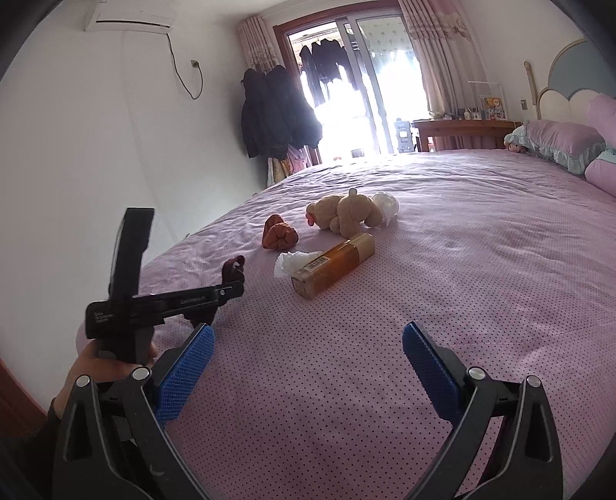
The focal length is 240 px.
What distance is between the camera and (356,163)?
47.96 inches

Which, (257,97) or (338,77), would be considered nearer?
(257,97)

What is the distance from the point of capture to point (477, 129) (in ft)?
4.74

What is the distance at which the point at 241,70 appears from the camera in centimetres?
191.1

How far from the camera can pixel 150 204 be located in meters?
1.24

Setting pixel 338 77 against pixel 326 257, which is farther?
pixel 338 77

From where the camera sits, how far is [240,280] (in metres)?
0.27

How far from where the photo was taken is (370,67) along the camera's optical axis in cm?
189.6

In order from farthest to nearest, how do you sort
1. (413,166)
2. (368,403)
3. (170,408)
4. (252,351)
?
(413,166)
(252,351)
(368,403)
(170,408)

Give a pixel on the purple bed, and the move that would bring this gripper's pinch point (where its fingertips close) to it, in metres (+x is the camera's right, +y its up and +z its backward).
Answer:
(481,239), offset (0.251, 0.065, -0.144)

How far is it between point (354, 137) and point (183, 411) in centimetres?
294.7

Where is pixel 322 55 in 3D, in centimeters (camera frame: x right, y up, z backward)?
(19.9, 259.0, -217.3)

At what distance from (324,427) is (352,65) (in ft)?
9.78

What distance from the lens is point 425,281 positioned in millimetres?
233

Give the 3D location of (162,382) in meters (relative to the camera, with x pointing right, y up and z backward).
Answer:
(-0.050, -0.043, -0.062)

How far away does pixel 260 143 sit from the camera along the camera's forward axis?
202.6cm

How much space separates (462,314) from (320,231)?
0.29 meters

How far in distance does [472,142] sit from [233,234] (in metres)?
2.48
